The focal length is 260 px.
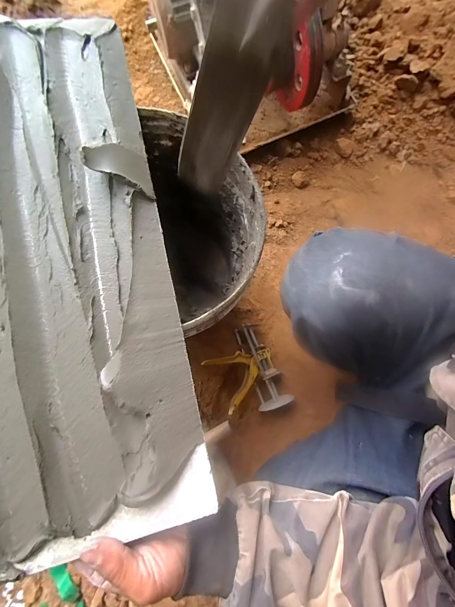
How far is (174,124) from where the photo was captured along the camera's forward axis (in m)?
0.340

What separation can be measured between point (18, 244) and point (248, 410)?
0.534 m

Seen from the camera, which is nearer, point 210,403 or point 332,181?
point 210,403

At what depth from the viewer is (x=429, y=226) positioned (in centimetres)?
72.5

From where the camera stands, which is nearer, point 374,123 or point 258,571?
point 258,571

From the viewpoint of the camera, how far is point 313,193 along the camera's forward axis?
0.737 meters

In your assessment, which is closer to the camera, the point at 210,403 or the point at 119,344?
the point at 119,344

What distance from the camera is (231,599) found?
0.777 feet

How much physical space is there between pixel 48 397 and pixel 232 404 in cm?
36.0

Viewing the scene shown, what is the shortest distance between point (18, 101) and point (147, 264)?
0.829ft

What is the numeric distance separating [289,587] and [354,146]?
95.2 centimetres

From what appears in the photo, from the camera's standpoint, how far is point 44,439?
22.7 centimetres

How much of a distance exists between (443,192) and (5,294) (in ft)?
3.342

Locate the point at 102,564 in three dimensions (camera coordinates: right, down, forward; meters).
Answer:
(-0.100, 0.210, 0.207)

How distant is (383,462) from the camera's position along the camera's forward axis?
0.328m

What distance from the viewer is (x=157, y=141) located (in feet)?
1.218

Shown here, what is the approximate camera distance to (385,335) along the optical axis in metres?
0.273

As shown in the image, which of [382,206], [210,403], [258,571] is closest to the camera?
[258,571]

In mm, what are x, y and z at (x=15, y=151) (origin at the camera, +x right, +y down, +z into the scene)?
(-233, -168, 283)

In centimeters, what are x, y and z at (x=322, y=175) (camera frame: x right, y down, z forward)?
(27.8, -37.5, 75.2)

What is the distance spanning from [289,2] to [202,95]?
0.100 m

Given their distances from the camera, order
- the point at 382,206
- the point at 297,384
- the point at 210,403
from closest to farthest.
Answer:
the point at 210,403 → the point at 297,384 → the point at 382,206

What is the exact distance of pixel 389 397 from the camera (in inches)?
13.36
